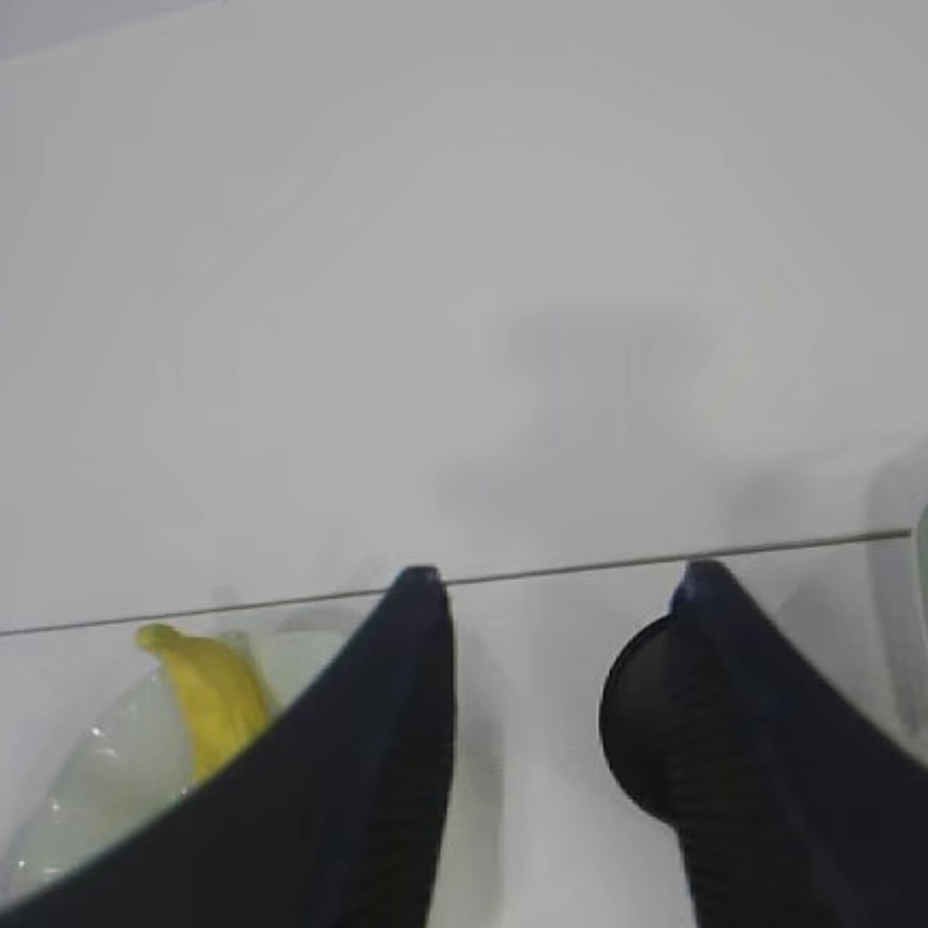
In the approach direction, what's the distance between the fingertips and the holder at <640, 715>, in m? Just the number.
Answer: 0.243
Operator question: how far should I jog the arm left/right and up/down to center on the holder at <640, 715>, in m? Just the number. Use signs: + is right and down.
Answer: 0.041, 0.241
